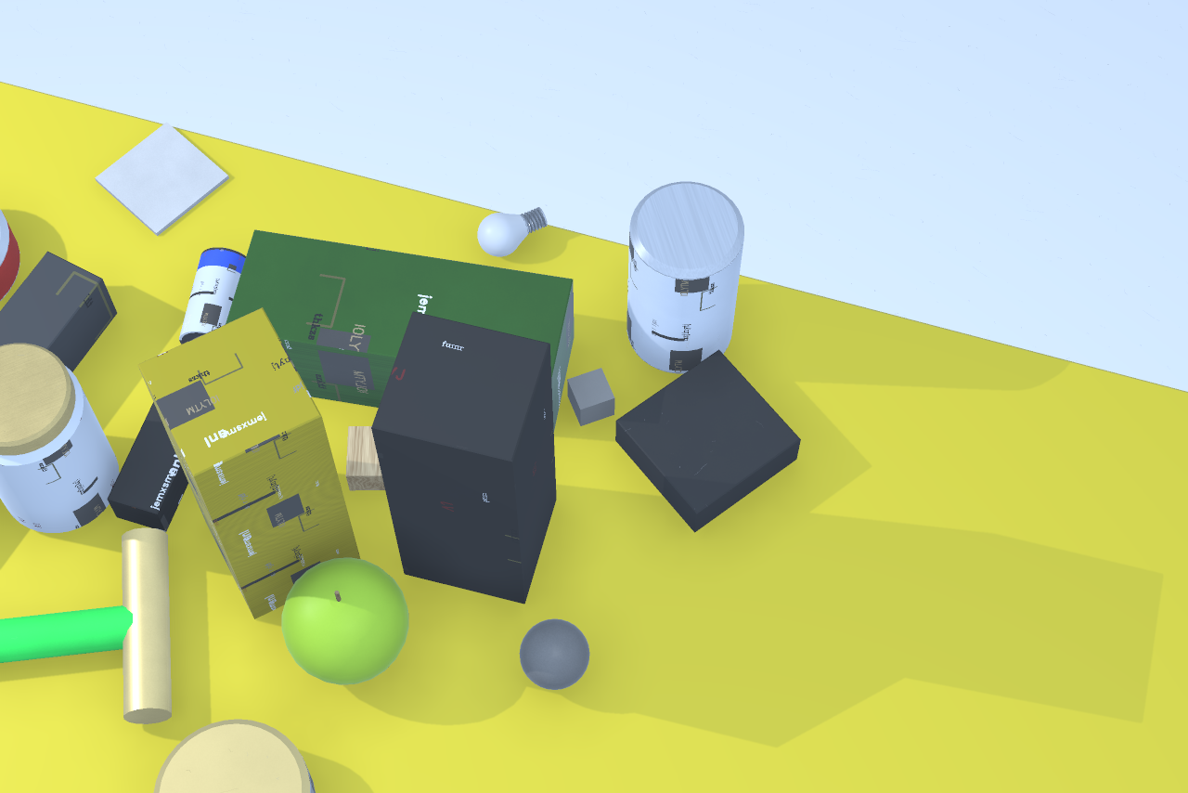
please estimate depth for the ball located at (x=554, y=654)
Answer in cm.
109.5

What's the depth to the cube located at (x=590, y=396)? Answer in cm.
118.8

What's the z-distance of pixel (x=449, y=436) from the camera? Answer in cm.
98.3

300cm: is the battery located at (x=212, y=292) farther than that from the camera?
no

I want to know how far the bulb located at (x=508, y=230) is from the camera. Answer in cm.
123.8

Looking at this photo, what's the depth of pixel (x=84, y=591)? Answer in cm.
115.3

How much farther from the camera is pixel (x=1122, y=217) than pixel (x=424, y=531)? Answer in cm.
129.1

